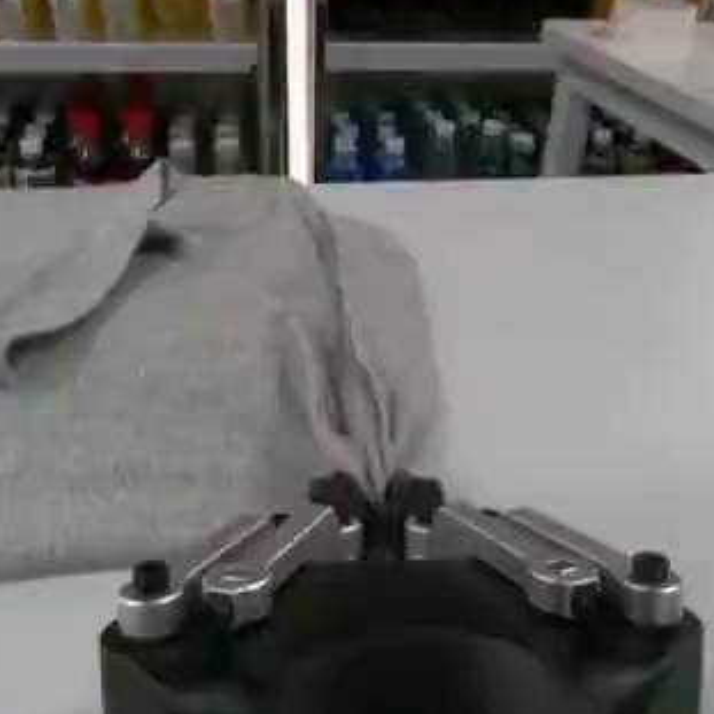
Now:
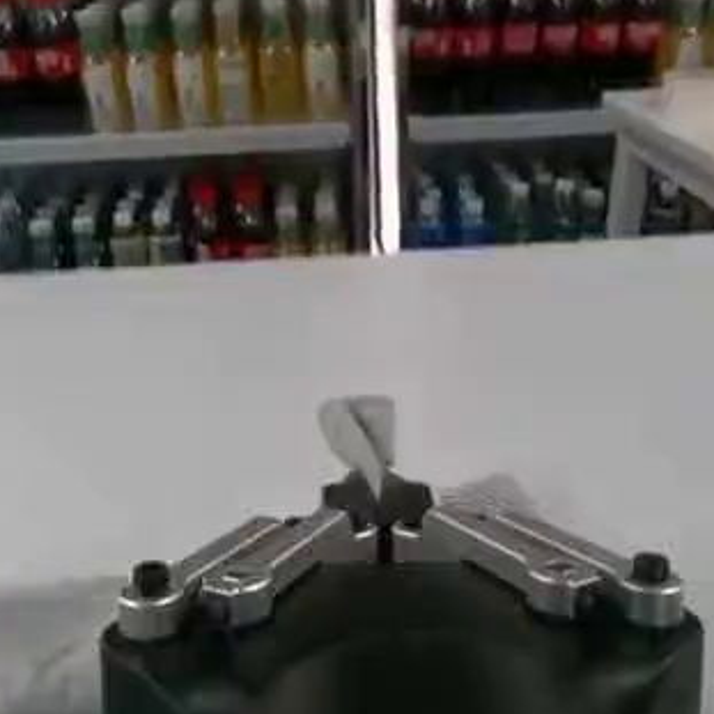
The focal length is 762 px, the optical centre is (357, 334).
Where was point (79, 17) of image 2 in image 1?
out of view
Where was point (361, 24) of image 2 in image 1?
out of view
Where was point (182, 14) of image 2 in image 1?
out of view
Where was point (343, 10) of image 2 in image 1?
out of view
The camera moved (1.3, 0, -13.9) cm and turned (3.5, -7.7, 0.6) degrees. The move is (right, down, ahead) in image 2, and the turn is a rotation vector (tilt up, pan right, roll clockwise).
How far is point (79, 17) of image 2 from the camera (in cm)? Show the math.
Same point in image 1: out of view, so can't triangulate
Depth by eye ~ 119.9 cm
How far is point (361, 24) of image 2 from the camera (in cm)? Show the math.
Same point in image 1: out of view, so can't triangulate
Depth by eye ~ 110.6 cm
